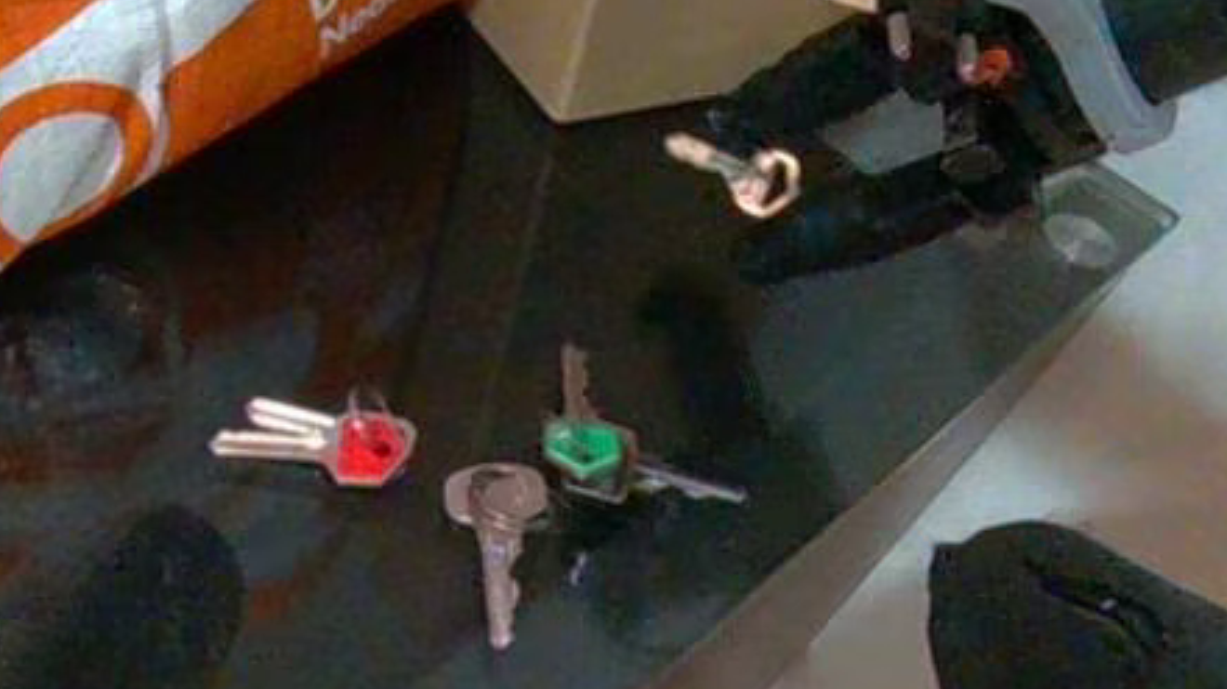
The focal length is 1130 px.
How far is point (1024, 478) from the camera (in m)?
0.582
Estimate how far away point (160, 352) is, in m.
0.315
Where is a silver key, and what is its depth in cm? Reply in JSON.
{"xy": [500, 500], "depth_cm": 29.6}
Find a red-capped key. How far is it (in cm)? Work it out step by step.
Position in the image: (363, 444)
Edge pixels: (250, 421), (407, 459)
Size in the image = sqrt((407 - 250)^2 + (459 - 421)^2) = 162 px
True size: about 4.4 cm
Depth = focal length * true size / size in the image = 1130 * 4.4 / 162 = 30.7 cm
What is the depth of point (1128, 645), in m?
0.078
